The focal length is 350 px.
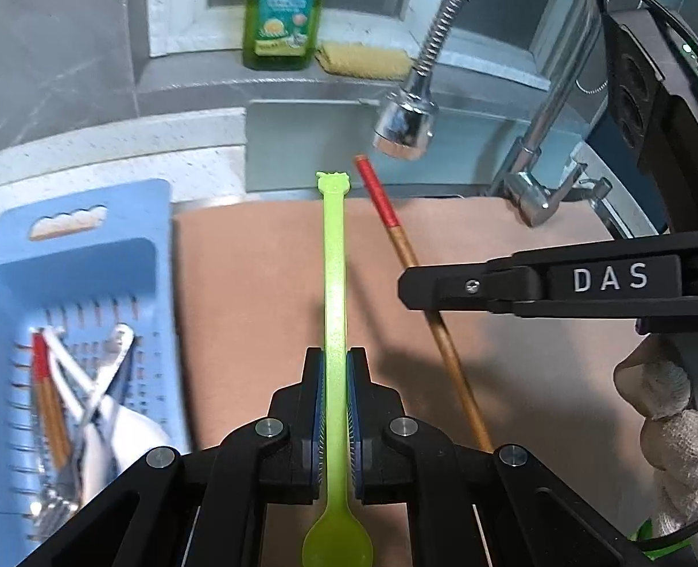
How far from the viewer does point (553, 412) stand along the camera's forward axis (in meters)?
0.244

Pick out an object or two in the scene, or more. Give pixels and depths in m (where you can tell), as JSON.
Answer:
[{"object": "chopstick", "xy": [382, 207]}, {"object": "thin green plastic spoon", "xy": [334, 287], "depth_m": 0.127}, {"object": "tan mat", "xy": [249, 299], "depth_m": 0.264}]

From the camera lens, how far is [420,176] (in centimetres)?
41.5

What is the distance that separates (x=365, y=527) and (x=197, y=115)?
0.431 m

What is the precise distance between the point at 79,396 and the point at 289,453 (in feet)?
0.720

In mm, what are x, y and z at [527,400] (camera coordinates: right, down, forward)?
(144, 96, 248)

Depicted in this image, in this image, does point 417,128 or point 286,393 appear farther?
point 417,128

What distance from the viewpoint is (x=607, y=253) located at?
0.062 metres

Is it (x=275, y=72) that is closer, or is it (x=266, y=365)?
(x=266, y=365)

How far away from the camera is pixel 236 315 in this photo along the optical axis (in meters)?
0.254

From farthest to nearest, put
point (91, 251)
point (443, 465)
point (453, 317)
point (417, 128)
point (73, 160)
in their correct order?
point (73, 160)
point (453, 317)
point (417, 128)
point (91, 251)
point (443, 465)

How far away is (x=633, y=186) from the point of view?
48.7 centimetres

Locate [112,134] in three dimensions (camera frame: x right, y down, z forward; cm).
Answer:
(-28.0, -17.5, 32.1)

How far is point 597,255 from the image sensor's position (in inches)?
2.55

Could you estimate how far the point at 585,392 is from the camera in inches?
10.24

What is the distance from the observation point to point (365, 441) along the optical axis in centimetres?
7.7

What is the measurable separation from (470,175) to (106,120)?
0.471 meters

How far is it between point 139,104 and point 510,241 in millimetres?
448
